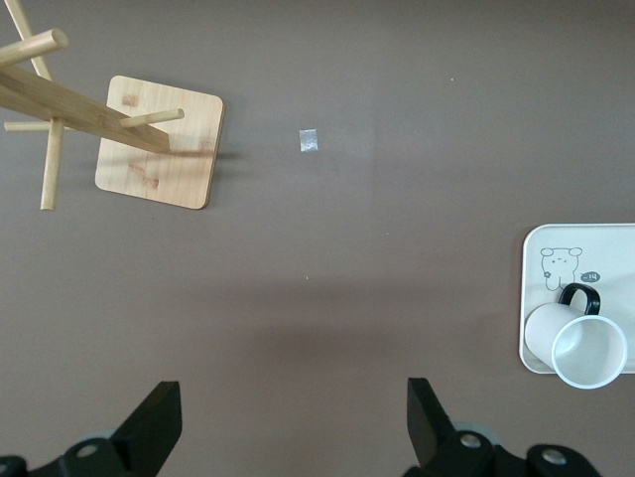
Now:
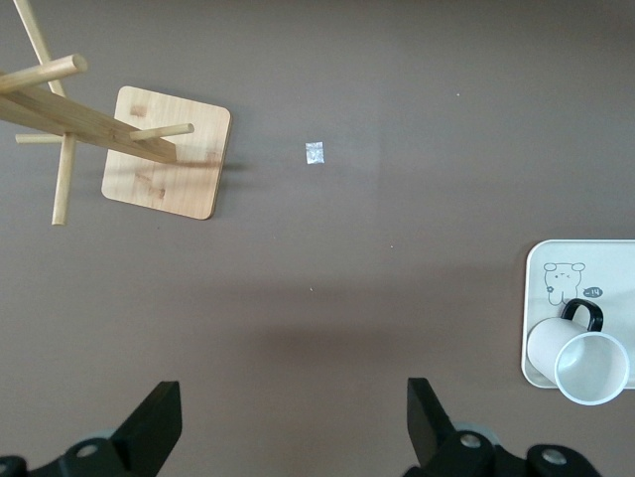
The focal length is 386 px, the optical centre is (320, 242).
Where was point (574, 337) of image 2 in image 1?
[571, 321]
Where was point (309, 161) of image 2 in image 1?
[302, 149]
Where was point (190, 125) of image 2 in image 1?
[180, 110]
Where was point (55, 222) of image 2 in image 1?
[43, 207]
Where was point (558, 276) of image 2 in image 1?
[555, 261]
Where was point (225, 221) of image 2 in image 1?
[220, 210]
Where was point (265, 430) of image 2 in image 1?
[263, 420]
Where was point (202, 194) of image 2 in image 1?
[196, 183]
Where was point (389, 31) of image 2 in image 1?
[382, 16]
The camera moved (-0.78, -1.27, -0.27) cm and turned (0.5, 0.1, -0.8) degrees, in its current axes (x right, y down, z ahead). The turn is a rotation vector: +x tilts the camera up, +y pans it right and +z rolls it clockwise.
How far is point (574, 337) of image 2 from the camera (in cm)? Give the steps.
Match in image 1: (571, 321)
Lens distortion: small
Without the rotation = (571, 321) rotated by (-0.5, -0.1, 0.8) degrees = (569, 328)
Disparity in y = 328 − 337 = -9 px, too small to triangulate
Depth ≈ 47.9 cm
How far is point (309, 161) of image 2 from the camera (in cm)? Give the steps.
Match in image 1: (302, 149)
Lens distortion: small
Without the rotation = (302, 149) rotated by (-0.5, -0.1, 0.8) degrees = (303, 152)
Disparity in y = 152 − 161 = -9 px, too small to triangulate
Depth ≈ 54.5 cm
